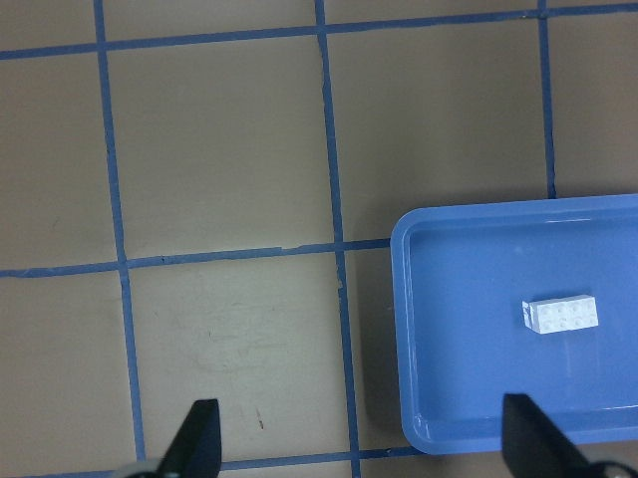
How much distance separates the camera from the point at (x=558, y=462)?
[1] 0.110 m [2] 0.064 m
[1]

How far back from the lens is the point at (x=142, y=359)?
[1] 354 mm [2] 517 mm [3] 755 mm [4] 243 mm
[2]

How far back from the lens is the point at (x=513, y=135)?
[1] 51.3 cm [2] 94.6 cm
[1]

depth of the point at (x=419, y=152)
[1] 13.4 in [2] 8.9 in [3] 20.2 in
[3]

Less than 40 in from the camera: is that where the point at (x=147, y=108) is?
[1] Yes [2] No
[1]

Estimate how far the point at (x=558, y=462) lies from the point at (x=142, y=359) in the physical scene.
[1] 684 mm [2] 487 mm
[2]

